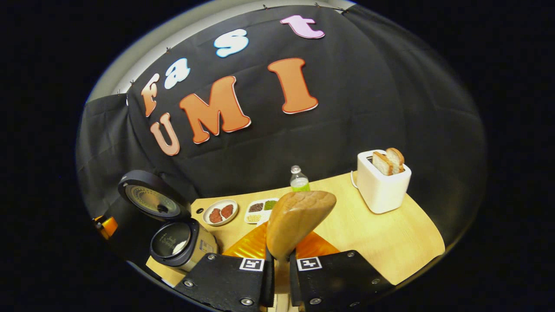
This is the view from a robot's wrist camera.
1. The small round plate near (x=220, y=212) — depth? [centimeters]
59.1
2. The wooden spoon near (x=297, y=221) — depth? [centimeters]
7.1
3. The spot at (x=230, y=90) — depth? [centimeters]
54.5
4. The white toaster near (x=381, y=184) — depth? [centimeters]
27.8
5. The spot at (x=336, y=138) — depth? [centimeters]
60.1
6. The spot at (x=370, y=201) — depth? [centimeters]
34.0
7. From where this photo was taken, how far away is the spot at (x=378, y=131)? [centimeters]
54.7
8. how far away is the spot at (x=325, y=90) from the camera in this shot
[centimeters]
51.9
